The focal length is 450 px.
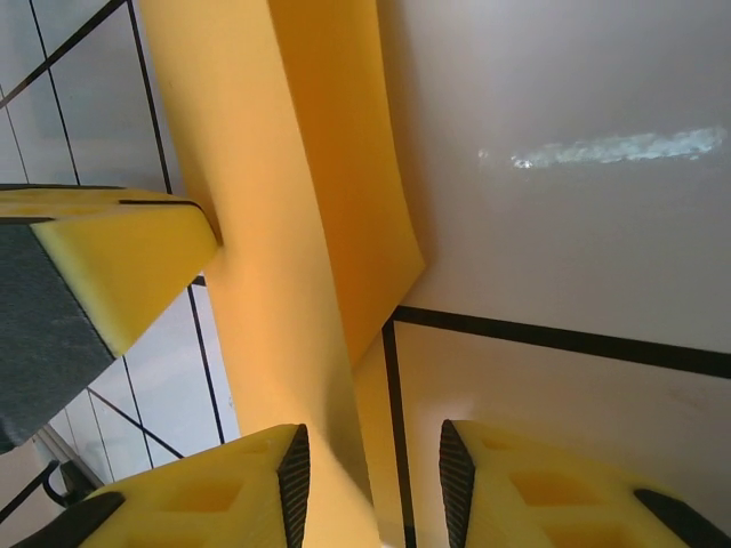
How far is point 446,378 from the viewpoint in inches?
3.99

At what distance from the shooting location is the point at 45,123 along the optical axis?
0.798 ft

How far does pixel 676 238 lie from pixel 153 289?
4.29 inches

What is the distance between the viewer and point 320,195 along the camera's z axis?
94mm

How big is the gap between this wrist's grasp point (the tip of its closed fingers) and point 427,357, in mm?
23

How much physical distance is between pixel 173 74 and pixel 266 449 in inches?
4.34

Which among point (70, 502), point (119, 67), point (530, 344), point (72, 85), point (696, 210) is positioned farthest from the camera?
point (70, 502)

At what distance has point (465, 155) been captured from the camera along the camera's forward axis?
8.4cm

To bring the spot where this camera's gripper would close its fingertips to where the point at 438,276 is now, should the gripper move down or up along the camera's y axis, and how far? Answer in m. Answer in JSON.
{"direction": "up", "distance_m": 0.035}

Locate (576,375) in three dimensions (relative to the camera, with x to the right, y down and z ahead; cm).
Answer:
(3.8, 1.7, 8.1)

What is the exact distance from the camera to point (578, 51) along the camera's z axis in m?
0.068

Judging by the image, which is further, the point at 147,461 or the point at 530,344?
the point at 147,461

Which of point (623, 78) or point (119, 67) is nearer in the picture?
point (623, 78)

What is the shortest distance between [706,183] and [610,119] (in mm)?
16

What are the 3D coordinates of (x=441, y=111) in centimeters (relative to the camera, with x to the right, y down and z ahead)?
(1.4, -3.2, 8.5)

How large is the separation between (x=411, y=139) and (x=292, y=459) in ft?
0.217

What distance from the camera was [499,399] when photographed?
0.093 meters

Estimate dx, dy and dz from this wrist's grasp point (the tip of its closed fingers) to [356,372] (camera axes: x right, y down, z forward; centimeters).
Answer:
(-0.4, -0.9, 2.9)

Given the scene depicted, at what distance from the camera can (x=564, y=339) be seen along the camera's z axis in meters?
0.081

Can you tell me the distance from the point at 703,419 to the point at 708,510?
0.053 feet

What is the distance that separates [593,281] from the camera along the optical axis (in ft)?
0.245

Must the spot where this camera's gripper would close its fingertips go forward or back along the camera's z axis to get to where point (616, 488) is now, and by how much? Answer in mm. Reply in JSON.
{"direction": "back", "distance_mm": 30}

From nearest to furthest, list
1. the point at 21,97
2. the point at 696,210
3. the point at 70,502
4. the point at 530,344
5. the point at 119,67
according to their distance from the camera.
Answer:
the point at 696,210, the point at 530,344, the point at 119,67, the point at 21,97, the point at 70,502

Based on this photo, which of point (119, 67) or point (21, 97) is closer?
point (119, 67)

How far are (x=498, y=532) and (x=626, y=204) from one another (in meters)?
0.051

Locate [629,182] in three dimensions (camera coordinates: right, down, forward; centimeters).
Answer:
(4.0, -1.5, 6.8)

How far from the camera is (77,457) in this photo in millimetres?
438
